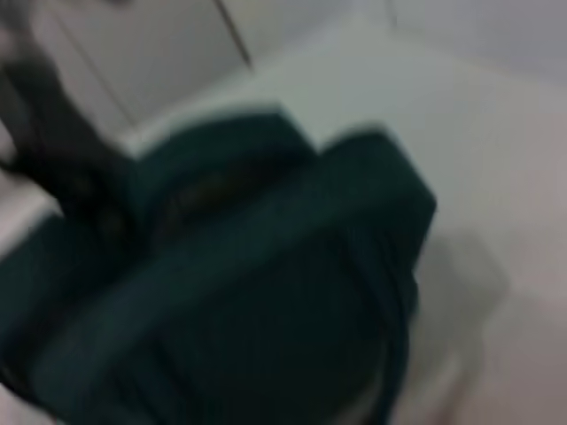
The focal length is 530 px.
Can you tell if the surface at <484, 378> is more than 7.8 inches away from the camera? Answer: yes
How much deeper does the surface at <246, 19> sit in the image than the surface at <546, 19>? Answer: 30.2 inches
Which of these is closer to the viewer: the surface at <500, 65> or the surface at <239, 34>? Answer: the surface at <500, 65>
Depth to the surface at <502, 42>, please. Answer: 22.0 inches
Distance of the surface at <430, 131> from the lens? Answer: 20.6 inches
